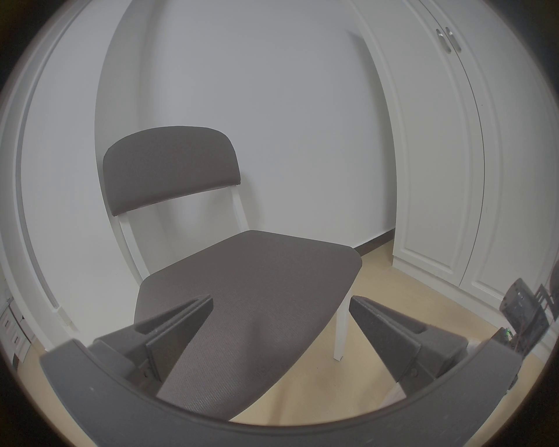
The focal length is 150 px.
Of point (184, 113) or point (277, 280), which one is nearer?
point (277, 280)

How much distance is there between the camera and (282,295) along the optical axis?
19.5 centimetres

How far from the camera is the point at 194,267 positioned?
30.7 cm

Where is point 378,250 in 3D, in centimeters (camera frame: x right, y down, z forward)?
(70.5, 18.5, 94.2)

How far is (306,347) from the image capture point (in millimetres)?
131

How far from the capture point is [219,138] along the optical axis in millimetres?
420

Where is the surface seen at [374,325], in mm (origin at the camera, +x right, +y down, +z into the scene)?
(49, 53, 61)

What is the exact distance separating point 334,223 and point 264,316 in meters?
0.71

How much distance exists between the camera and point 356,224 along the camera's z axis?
844 mm

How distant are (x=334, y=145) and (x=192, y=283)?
80.1 centimetres

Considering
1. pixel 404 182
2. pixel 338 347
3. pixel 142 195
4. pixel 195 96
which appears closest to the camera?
pixel 142 195

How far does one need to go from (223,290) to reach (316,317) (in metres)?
0.15

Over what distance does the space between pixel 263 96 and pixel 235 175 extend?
16.04 inches

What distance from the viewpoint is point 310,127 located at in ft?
2.06

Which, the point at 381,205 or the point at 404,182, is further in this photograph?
the point at 381,205

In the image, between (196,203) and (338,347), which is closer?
(338,347)

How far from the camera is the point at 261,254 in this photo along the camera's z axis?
31.6 centimetres

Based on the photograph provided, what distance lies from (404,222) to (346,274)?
661mm

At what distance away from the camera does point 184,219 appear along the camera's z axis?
548mm

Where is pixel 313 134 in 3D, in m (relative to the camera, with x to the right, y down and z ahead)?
(0.160, -0.425, 0.638)

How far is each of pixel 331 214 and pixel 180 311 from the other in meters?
0.78

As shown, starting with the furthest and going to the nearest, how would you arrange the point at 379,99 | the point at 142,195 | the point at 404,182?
the point at 379,99 → the point at 404,182 → the point at 142,195

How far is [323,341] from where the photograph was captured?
47.0cm
